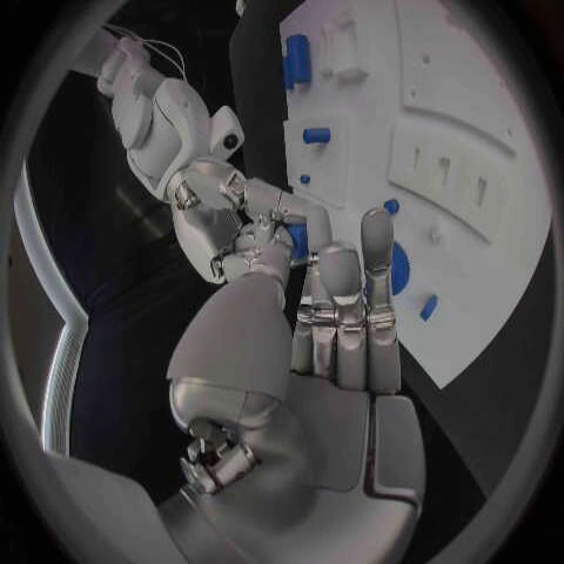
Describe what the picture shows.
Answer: A fisheye view shows a grey robotic hand with jointed fingers in front of another robotic hand, beside a white surface holding blue pieces and white plates.
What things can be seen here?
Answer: Robotic hands, blue pieces, white plates, a white surface
Give the 3D distance separating the point at (398, 270) and the spot at (368, 115).
Answer: About 0.139 metres.
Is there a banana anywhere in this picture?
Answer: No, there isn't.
